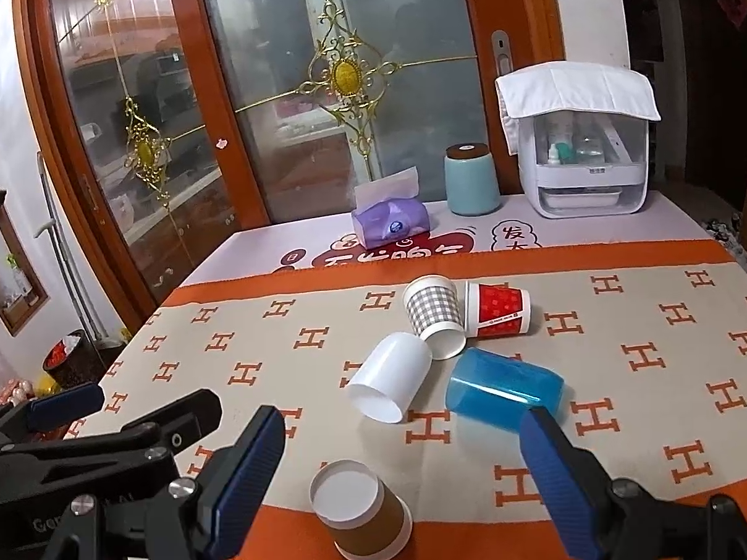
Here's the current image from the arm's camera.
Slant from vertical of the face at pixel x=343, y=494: 86°
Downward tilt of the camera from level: 31°
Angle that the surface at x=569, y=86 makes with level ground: 49°
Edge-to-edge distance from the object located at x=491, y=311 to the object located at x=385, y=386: 0.06 m
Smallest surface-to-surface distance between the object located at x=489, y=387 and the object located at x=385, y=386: 0.04 m
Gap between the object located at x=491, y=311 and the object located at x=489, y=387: 0.07 m
